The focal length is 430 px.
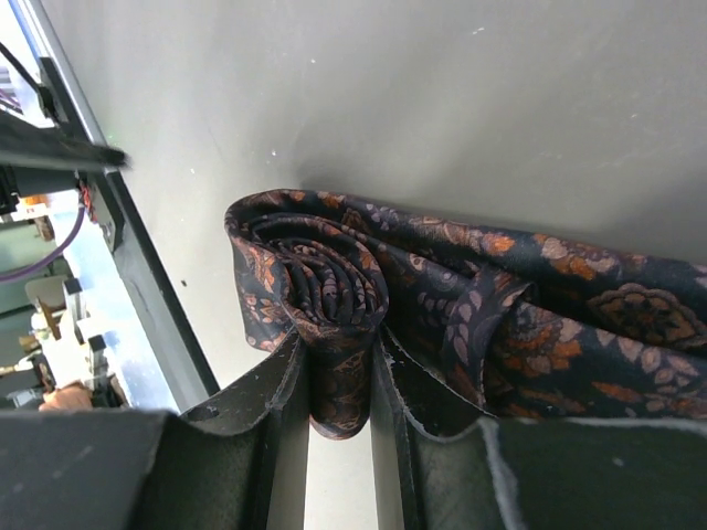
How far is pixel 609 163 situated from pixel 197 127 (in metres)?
0.199

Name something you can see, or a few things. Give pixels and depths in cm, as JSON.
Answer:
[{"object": "small coil", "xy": [320, 276], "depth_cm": 13.2}, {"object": "loose length", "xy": [552, 298], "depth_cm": 9.4}]

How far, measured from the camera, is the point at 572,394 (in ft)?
0.298

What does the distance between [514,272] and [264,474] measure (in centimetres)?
6.8

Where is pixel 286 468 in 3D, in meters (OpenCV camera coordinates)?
(-0.013, 0.040, 0.086)

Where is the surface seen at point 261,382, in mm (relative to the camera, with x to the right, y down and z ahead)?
(-19, 24, 91)

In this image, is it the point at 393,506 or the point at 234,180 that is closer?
the point at 393,506

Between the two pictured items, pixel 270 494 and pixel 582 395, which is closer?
pixel 270 494

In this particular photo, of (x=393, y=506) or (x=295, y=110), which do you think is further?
(x=295, y=110)

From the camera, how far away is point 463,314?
10.3cm

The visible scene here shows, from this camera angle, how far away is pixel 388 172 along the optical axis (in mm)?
128

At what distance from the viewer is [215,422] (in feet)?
0.221

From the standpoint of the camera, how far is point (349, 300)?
12.5 centimetres

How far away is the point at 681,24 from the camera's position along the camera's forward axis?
0.224 feet

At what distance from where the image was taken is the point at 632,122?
0.253 ft

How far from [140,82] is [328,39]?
0.192m

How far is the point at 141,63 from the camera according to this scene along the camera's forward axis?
0.255 metres

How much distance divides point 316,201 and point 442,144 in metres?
0.057
